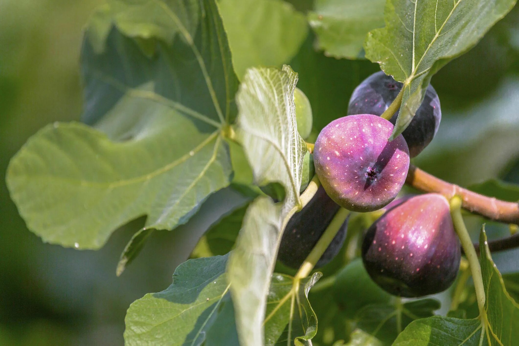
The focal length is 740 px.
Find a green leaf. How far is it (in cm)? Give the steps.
Pixel: (271, 129)
Opposite edges: (261, 68), (285, 209)
Span in the image = sqrt((285 - 261)^2 + (209 - 68)^2) = 143 px
True span: about 6.3 cm
Distance = focal length * true span / span in the image = 740 * 6.3 / 143 = 32.6 cm
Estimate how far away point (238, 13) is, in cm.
53.2
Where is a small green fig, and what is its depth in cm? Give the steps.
Pixel: (303, 113)
Opposite edges: (298, 87), (306, 137)
Span in the image = sqrt((306 - 298)^2 + (137 - 87)^2) = 51 px
True span: about 2.8 cm
Distance = focal length * true span / span in the image = 740 * 2.8 / 51 = 40.6 cm
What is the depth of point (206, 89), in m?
0.486
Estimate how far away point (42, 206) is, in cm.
45.7
